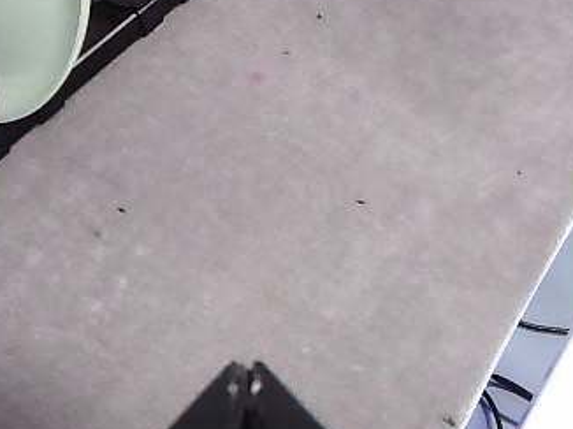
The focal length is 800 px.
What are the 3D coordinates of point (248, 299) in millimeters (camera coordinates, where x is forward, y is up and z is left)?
(500, -54, 24)

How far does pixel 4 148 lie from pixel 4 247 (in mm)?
77

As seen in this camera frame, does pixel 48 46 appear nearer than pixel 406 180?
Yes

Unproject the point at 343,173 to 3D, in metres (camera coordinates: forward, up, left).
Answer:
(0.567, 0.029, -0.040)

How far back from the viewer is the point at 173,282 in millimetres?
500

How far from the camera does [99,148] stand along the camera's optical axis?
553 millimetres

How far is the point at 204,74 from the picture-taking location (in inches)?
23.86

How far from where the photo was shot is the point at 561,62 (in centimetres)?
66.0

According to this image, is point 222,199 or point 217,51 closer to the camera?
point 222,199

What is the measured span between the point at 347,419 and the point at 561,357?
0.492ft

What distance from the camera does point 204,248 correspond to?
0.517 metres

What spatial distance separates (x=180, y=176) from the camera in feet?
1.797

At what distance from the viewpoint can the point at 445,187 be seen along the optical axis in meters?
0.572

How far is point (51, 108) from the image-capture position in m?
0.561

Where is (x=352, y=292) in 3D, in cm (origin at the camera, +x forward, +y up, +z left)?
(51.3, -5.0, -4.2)

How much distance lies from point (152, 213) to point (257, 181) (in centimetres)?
7.7

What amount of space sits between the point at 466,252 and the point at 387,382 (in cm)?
11.4

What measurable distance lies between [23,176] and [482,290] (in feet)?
1.033

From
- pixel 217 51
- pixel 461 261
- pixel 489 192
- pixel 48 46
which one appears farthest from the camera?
pixel 217 51

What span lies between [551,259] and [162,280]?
261 millimetres

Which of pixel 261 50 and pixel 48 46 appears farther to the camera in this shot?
pixel 261 50

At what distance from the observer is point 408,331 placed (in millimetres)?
503

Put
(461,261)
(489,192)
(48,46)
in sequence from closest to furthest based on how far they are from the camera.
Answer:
(48,46), (461,261), (489,192)
